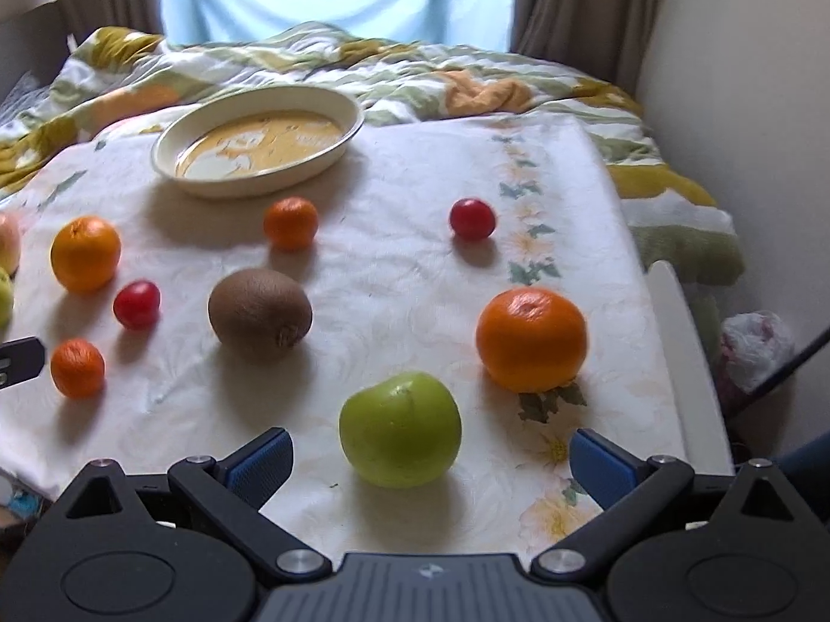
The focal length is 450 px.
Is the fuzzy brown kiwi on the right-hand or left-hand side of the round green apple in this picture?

left

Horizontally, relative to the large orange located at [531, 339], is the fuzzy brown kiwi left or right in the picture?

left

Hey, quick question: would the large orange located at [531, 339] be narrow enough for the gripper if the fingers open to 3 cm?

Nope

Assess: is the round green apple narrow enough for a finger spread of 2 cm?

Nope

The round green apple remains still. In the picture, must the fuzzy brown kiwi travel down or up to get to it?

down

